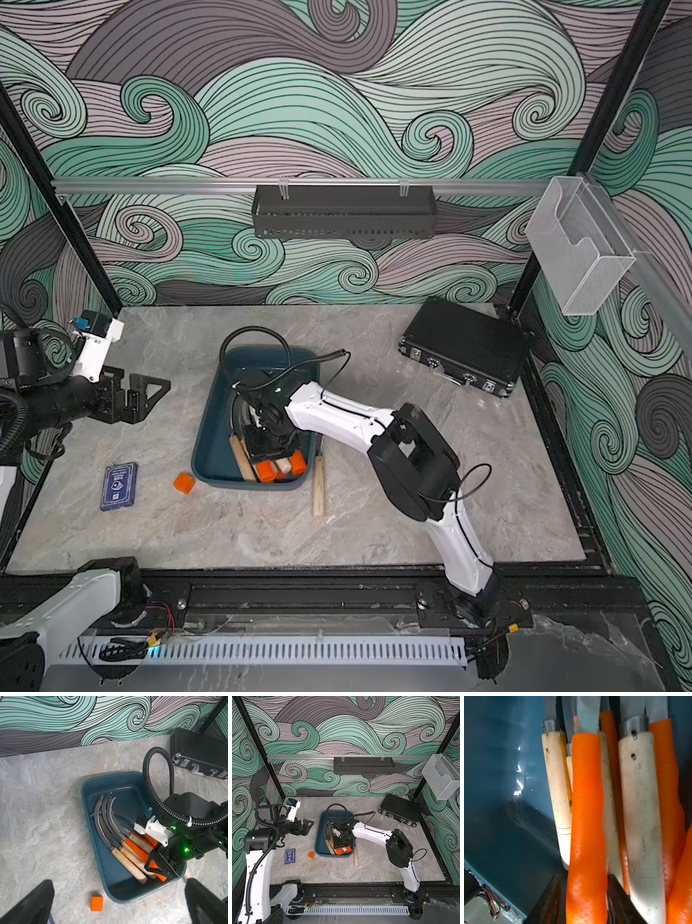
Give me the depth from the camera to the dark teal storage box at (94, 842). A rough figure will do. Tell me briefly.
Approximately 36 centimetres.
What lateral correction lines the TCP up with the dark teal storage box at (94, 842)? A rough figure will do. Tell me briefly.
Around 7 centimetres to the left.
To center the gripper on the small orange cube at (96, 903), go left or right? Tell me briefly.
Left.
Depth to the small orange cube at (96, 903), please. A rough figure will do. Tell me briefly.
About 34 centimetres from the camera.
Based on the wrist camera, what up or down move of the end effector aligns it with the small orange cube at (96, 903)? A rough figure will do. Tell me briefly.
I'd say 27 centimetres down.
